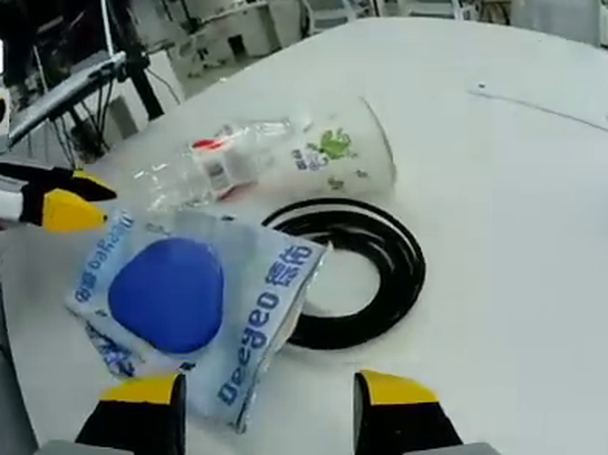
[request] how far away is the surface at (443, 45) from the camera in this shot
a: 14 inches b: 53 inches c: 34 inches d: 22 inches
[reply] d
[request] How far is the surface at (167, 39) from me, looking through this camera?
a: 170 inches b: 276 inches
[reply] a
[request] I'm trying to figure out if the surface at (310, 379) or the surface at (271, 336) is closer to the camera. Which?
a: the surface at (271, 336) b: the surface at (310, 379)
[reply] a
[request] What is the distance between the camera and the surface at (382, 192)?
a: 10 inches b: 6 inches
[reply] a
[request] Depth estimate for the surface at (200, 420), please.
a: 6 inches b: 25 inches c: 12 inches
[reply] a
